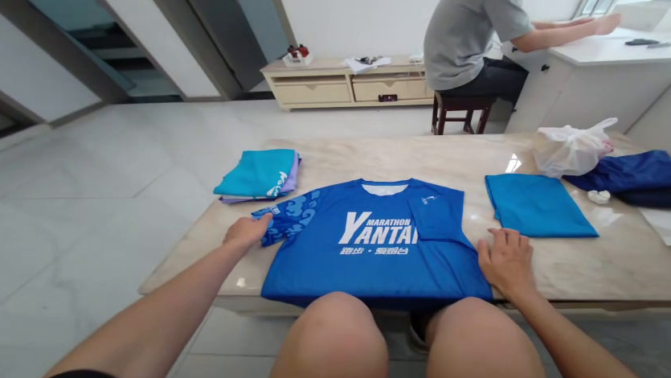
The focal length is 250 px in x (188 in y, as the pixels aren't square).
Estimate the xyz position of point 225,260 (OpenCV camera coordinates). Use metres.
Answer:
(-0.163, 0.146, 0.443)

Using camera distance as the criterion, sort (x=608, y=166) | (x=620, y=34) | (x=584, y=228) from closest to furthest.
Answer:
(x=584, y=228) < (x=608, y=166) < (x=620, y=34)

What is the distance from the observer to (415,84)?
1792mm

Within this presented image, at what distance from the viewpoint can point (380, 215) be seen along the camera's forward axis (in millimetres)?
624

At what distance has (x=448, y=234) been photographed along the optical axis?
531 millimetres

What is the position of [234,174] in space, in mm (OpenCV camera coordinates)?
(-277, -56, 794)

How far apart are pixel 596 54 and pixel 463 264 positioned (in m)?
0.993

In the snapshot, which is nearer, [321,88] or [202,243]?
[202,243]

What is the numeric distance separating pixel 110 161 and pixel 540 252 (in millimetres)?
2364

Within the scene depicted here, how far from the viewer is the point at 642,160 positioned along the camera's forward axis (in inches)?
19.59

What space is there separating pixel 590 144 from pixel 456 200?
388 millimetres

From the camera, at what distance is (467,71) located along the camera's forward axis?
96.5 cm

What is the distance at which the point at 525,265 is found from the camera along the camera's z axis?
0.403m

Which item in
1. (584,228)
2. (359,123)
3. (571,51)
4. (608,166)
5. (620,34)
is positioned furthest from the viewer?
(359,123)

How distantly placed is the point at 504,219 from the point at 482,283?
0.677 ft

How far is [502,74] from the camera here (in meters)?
0.964

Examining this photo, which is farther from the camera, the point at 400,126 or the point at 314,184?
the point at 400,126

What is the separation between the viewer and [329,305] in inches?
12.06

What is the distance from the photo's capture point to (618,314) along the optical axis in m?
0.487

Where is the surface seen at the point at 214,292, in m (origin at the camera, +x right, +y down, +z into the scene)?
(-0.163, 0.192, 0.407)

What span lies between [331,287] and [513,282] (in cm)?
33.3

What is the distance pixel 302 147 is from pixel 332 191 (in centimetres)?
33.8
